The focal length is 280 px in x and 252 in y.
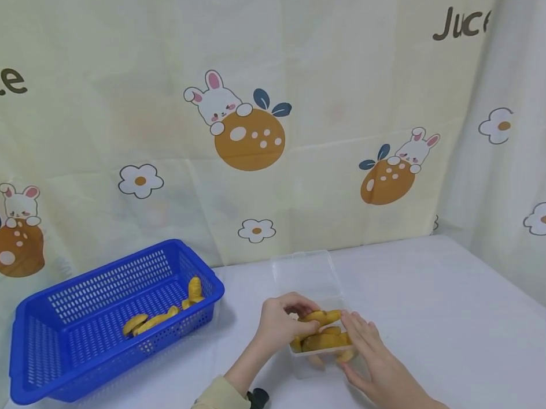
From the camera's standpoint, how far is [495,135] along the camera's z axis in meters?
0.700

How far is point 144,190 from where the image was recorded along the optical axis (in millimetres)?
593

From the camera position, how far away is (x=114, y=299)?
0.648 meters

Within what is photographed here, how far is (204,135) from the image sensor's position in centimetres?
52.2

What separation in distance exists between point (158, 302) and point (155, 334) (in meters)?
0.174

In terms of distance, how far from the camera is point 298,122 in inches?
21.11

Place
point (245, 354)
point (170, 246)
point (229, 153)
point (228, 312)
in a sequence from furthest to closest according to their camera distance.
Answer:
point (170, 246)
point (228, 312)
point (229, 153)
point (245, 354)

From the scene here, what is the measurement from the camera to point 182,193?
2.001 ft

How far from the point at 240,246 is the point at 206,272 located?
0.145 metres

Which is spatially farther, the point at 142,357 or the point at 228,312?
the point at 228,312

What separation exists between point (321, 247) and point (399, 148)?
0.328m

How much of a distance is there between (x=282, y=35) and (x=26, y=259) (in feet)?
2.212

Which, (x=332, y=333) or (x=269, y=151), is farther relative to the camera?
(x=269, y=151)

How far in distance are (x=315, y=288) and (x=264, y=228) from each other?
0.616 feet

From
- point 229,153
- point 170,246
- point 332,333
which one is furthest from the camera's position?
point 170,246

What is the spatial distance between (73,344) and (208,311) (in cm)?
29.0

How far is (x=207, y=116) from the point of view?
501 millimetres

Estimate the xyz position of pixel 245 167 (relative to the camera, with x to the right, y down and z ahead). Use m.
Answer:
(-0.057, -0.084, 0.574)

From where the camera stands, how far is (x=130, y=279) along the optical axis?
2.179 ft

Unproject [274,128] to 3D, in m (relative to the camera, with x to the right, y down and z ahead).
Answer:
(0.002, -0.158, 0.530)

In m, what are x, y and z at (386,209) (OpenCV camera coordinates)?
(0.279, 0.014, 0.724)

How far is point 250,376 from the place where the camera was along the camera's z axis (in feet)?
1.299

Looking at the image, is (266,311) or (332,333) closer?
(266,311)
